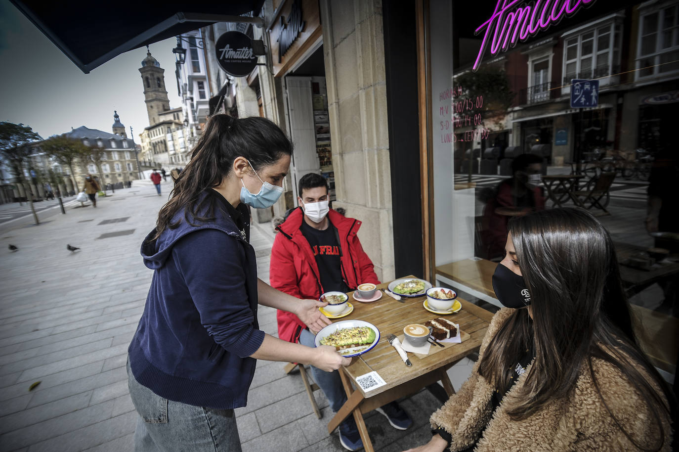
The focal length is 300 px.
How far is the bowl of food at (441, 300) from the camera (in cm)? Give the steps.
Edges: (426, 297), (456, 297)
Real span: about 20.1 cm
Span in the image = 456 - 426 = 30 px
Depth = focal length * real span / span in the image = 300 * 20.1 / 30 = 201.0 cm
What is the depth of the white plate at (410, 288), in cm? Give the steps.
Edges: (388, 287), (432, 287)
Real span: about 35.4 cm
Span in the image = 432 - 388 = 44 px
Depth = focal length * real span / span in the image = 300 * 35.4 / 44 = 241.4 cm
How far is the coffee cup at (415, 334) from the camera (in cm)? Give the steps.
Edges: (403, 332), (430, 332)
Real span: about 14.9 cm
Span in the image = 430 - 403 = 27 px
Depth = focal length * real span / span in the image = 300 * 14.9 / 27 = 165.6 cm
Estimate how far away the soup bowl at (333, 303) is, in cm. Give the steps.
Edges: (320, 299), (348, 299)
Real span: about 20.0 cm
Span in the image = 348 - 320 = 28 px
Depth = focal length * real span / span in the image = 300 * 20.0 / 28 = 214.3 cm
